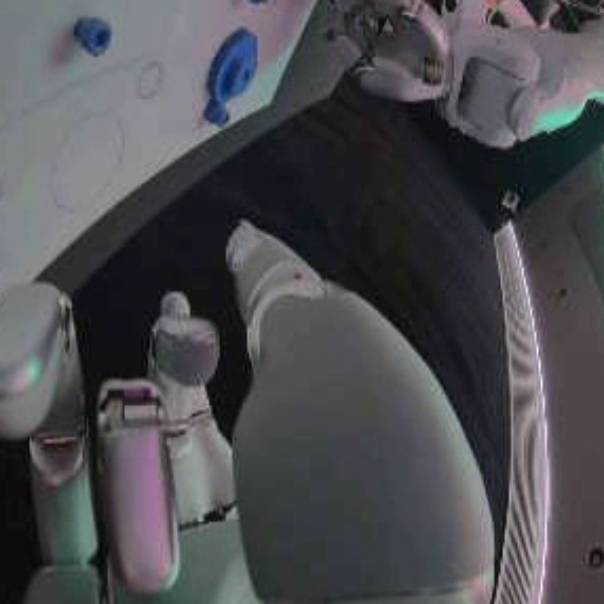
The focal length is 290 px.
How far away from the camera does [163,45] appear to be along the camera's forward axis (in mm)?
151

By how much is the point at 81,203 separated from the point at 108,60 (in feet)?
0.294

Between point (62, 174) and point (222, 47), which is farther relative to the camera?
point (222, 47)

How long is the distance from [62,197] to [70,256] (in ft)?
0.226

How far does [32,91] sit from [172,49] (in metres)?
0.105

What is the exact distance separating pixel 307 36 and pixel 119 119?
31.0 centimetres

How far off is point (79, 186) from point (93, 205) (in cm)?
2.9

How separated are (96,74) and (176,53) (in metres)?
0.070

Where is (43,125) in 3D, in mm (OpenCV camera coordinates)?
(-130, -82, 101)

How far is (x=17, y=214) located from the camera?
0.362 ft

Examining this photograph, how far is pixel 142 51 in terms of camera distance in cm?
13.9

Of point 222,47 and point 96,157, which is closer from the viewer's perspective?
point 96,157

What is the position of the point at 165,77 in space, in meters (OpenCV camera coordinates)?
(-0.094, -0.139, 0.175)

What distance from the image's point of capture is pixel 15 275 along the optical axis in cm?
12.8

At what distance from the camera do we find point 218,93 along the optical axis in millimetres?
236

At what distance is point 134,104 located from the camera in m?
0.163

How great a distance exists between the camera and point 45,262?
15.5 centimetres

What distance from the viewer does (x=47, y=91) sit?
0.092 m

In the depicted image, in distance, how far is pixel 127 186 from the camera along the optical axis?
214 millimetres

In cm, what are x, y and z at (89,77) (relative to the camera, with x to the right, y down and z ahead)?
(-11.0, -10.7, 11.3)
